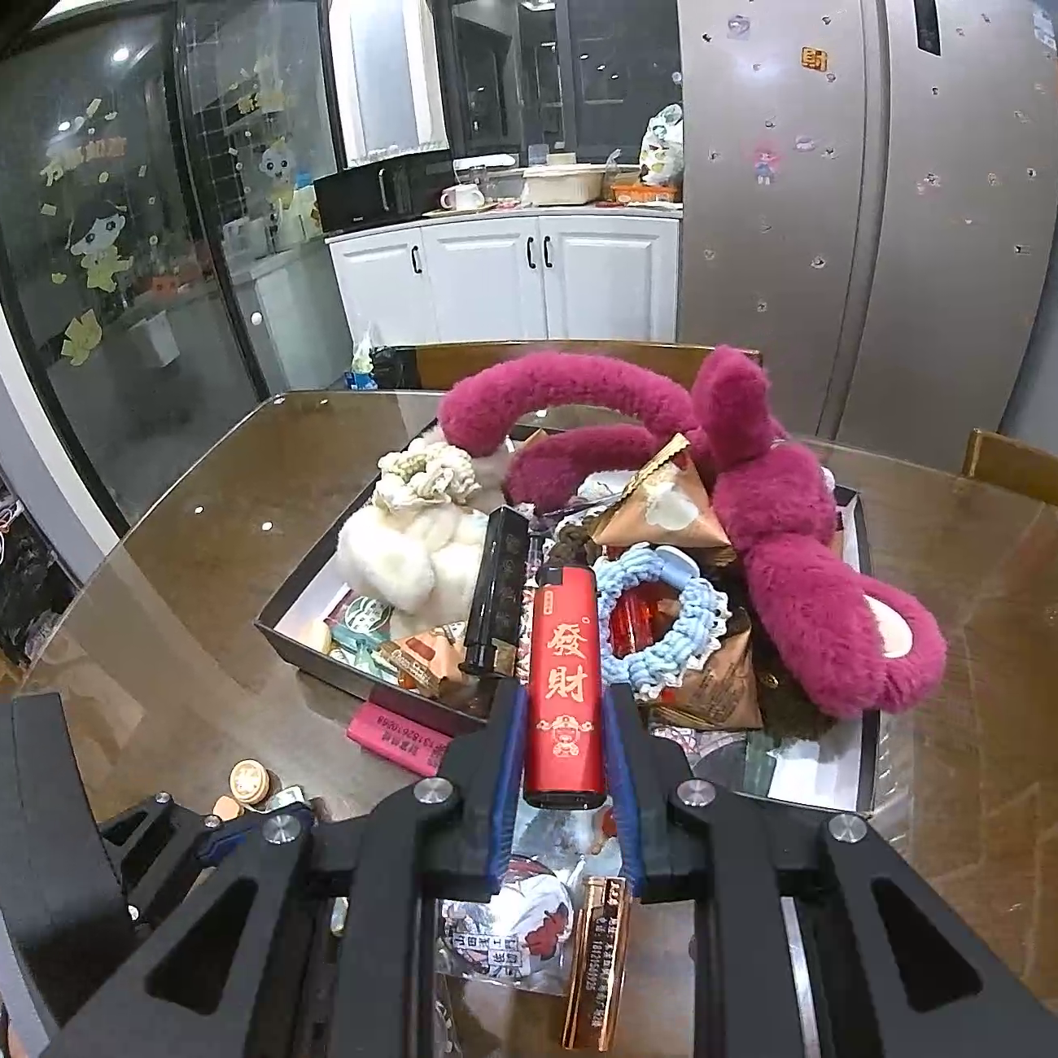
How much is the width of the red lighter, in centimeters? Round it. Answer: 2 cm
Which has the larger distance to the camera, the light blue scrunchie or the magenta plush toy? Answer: The light blue scrunchie
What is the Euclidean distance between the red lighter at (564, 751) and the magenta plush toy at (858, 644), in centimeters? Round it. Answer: 11 cm
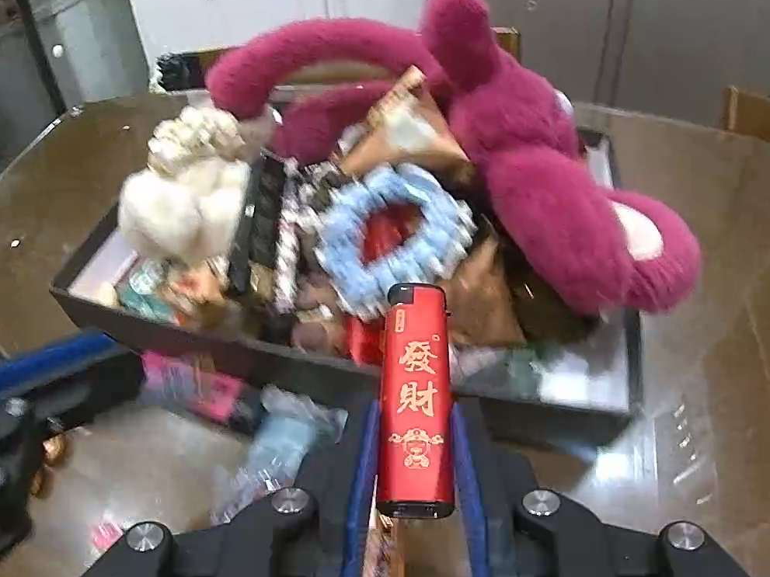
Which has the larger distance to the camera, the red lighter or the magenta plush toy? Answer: The magenta plush toy
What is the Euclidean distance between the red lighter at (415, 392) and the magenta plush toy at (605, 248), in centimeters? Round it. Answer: 9 cm
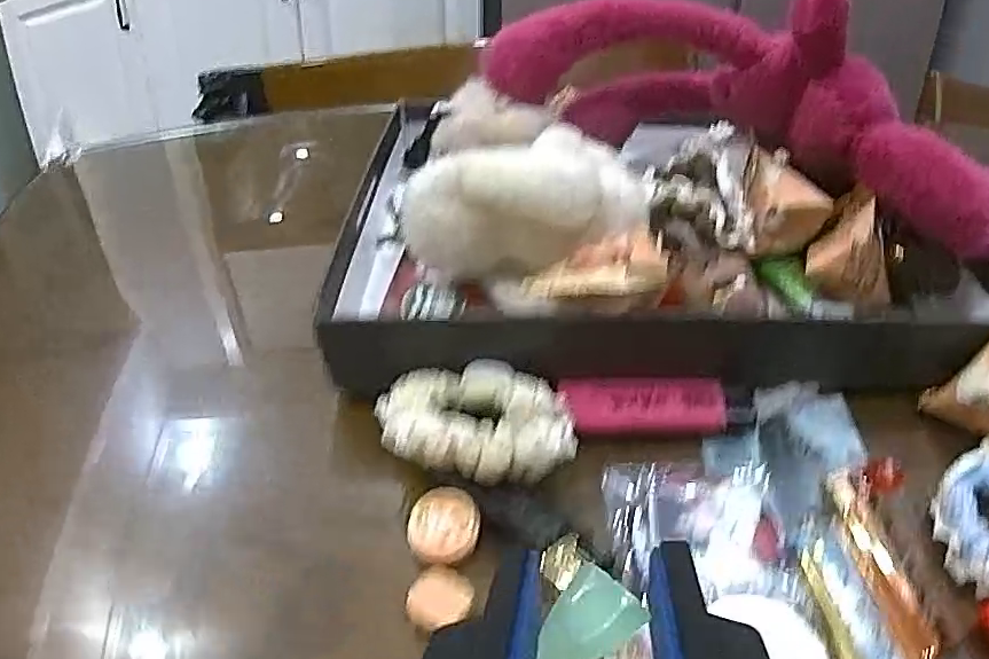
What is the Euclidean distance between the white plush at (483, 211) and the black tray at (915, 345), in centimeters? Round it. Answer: 19 cm
